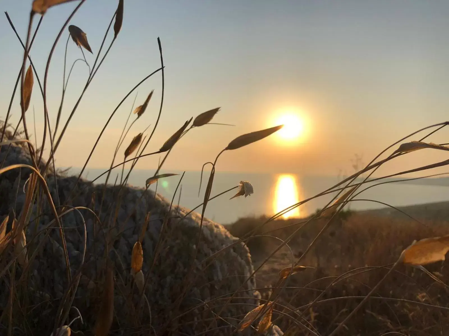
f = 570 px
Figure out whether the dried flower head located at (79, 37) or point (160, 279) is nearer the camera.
The dried flower head located at (79, 37) is nearer.
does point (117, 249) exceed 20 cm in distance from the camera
Yes.
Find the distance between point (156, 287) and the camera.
Estimated at 55.9 cm.
